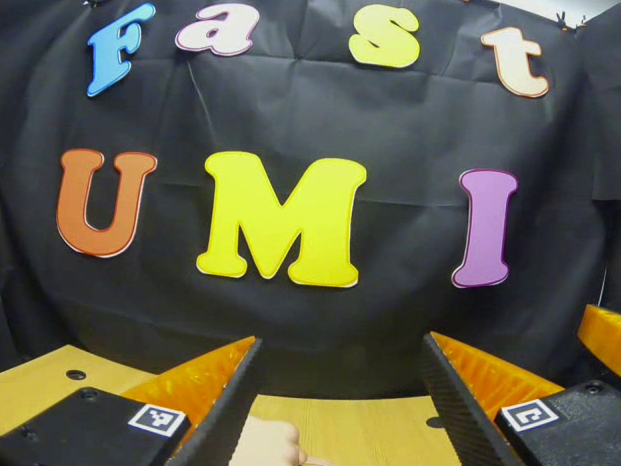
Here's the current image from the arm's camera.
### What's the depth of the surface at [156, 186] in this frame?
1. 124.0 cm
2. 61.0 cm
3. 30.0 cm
2

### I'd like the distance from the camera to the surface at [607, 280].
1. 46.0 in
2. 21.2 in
2

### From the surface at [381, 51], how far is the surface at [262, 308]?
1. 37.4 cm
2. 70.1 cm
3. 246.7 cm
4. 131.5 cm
2

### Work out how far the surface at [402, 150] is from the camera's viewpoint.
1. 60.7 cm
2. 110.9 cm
1

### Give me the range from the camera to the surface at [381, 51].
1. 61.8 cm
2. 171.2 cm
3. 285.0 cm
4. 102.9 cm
1

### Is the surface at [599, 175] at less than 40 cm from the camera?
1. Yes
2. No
2

